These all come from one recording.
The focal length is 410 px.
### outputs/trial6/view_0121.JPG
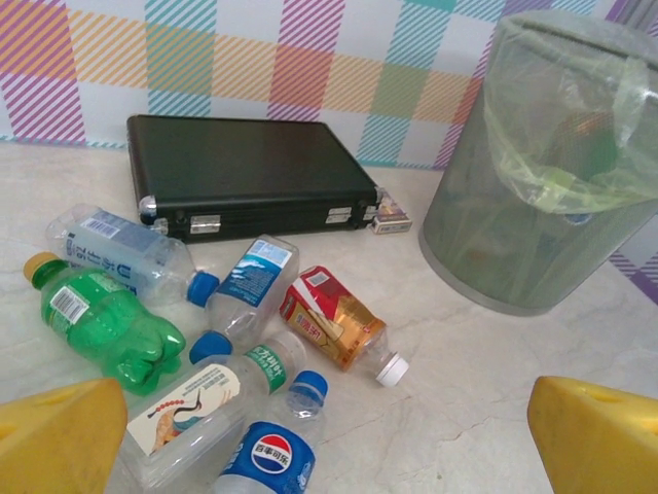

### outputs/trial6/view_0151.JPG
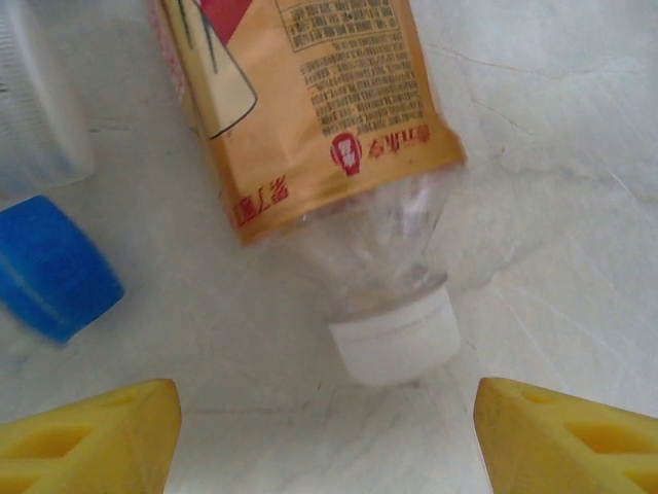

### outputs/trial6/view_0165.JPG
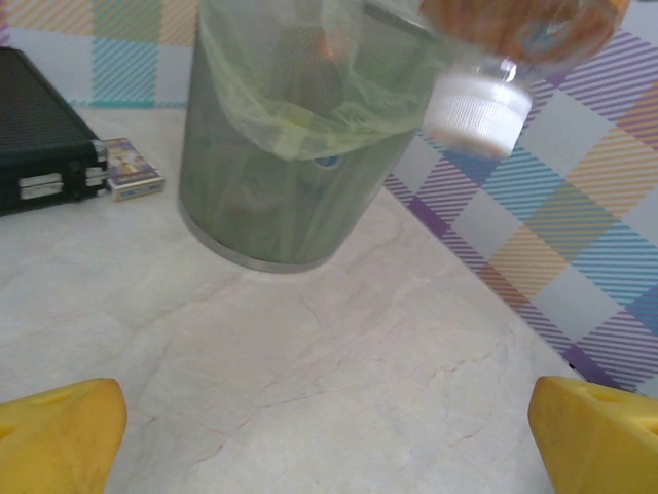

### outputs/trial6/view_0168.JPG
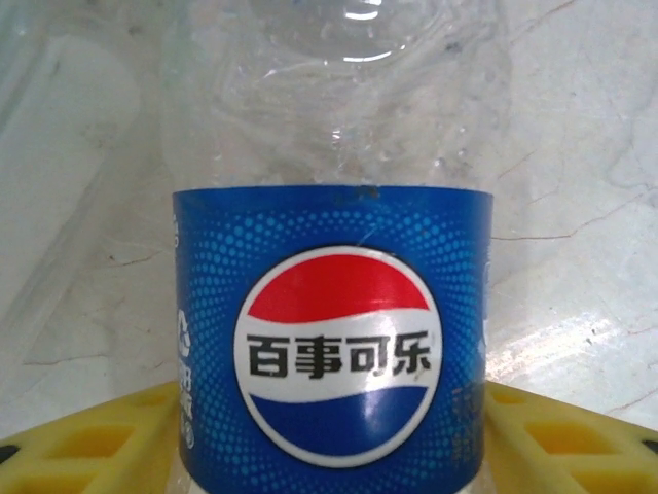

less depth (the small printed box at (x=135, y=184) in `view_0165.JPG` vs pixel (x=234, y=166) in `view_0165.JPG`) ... Pixel (x=234, y=166) in `view_0165.JPG`.
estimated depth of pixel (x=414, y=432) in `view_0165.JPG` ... 14.8 inches.
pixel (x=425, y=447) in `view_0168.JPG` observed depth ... 2.4 inches.
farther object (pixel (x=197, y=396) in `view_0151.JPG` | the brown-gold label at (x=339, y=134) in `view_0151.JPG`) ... Pixel (x=197, y=396) in `view_0151.JPG`.
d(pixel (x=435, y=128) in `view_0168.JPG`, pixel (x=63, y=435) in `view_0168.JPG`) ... 4.0 inches.
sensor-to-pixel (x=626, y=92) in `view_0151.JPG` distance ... 6.4 inches.
